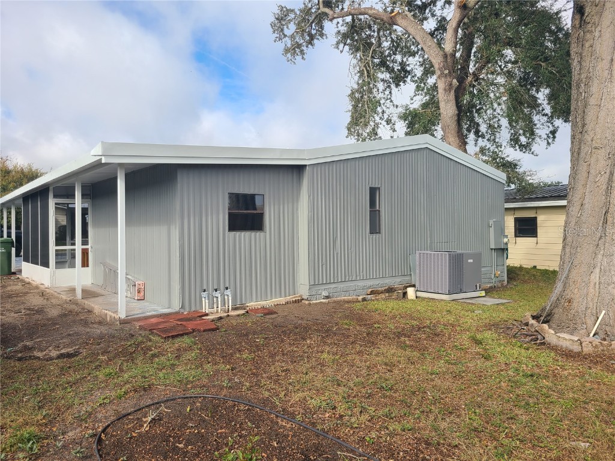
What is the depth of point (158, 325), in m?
6.198
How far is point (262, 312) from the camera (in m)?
7.234
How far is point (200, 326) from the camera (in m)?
6.195
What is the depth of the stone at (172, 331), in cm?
587.4
